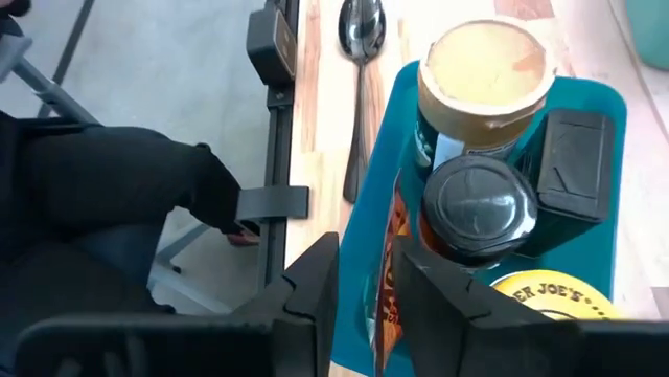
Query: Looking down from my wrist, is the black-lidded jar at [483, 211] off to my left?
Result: No.
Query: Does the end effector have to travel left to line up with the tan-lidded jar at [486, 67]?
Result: No.
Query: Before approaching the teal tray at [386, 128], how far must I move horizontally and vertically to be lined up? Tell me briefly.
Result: The move is 0.020 meters right and 0.019 meters up.
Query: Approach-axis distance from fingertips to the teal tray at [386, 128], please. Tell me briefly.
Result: Looks like 0.109 meters.
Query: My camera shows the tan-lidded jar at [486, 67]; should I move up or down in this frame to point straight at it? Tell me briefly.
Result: Up from the camera's view.
